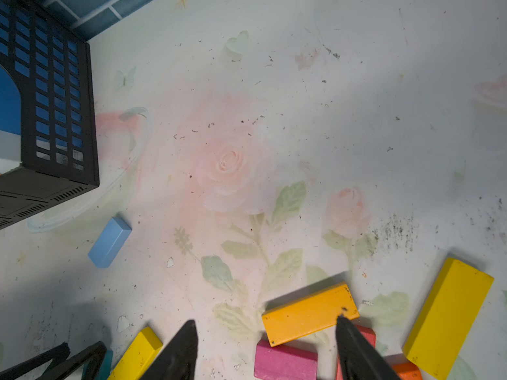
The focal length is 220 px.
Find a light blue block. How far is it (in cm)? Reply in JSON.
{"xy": [113, 236], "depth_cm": 29.6}
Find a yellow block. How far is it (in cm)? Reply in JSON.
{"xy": [460, 288], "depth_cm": 18.1}
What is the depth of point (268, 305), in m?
0.236
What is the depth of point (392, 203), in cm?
21.7
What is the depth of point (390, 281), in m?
0.208
